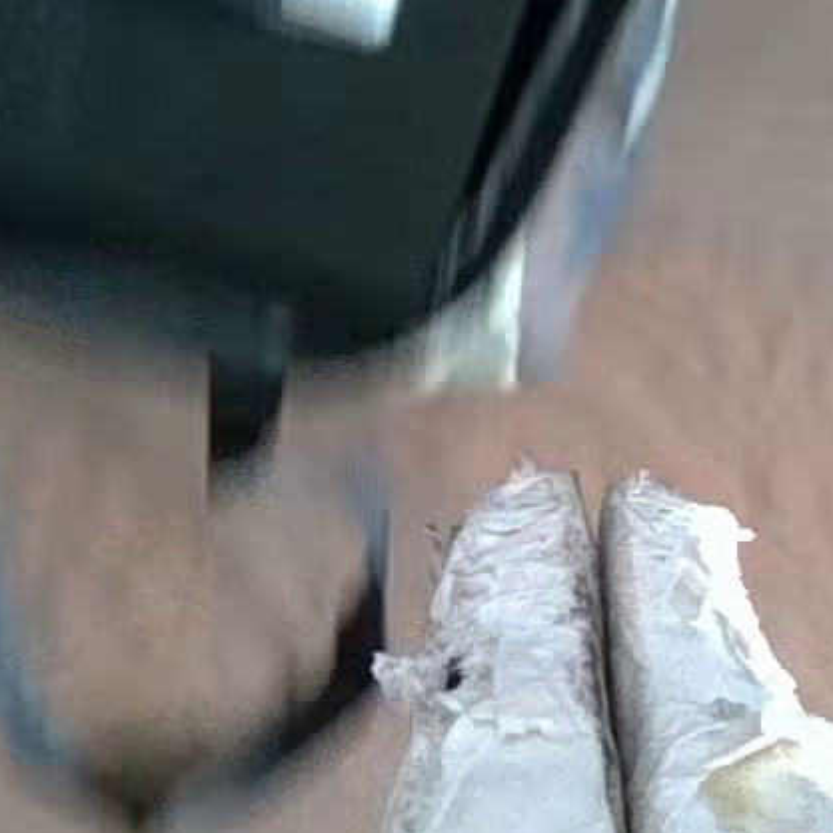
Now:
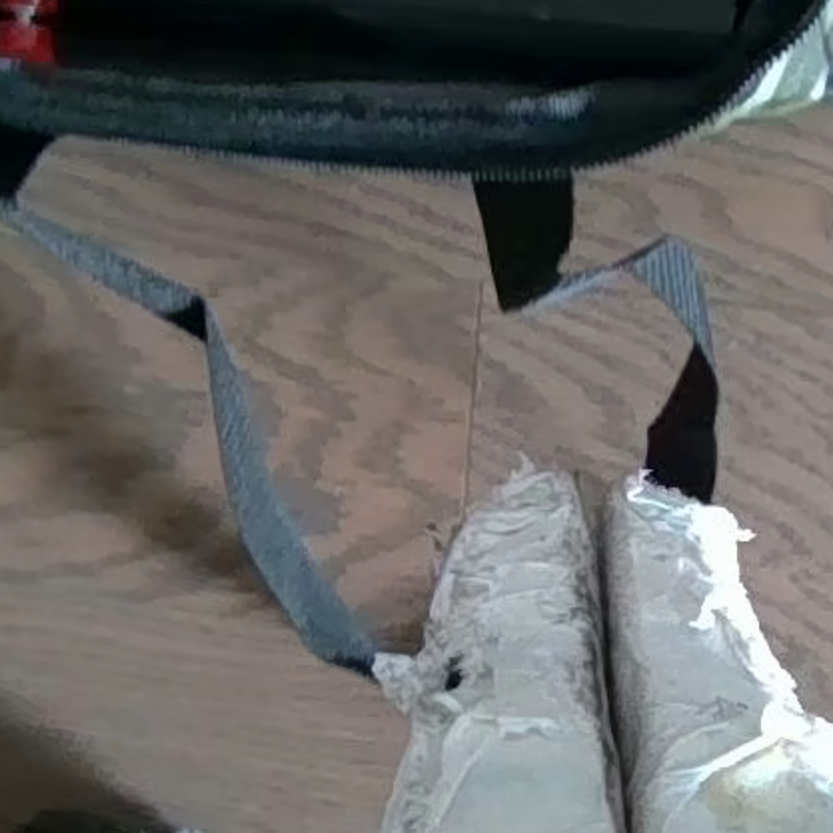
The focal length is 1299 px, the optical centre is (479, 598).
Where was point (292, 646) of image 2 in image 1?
out of view
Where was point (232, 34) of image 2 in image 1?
[23, 225]
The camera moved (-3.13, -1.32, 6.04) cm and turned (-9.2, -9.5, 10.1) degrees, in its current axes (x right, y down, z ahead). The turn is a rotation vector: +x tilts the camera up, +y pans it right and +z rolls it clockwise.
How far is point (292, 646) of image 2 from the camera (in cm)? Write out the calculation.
Same point in image 1: out of view, so can't triangulate
Depth by eye ≈ 48.1 cm
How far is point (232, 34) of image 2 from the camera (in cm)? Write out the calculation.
Same point in image 1: (23, 225)
Lens distortion: small
Corrected for the turn = (23, 225) rotated by (9.2, 9.5, -10.1) degrees = (159, 81)
Parallax in x = 159 - 232 = -73 px
Pixels from centre = 159 - 479 = -320 px
Depth = (focal length * move right - pixels from centre * move ahead) / parallax = (1299 * (-3.13) - (-320) * 6.04) / (-73) = (-4065.87 - (-1932.8)) / (-73) = -2133.07 / (-73) = 29.2 cm
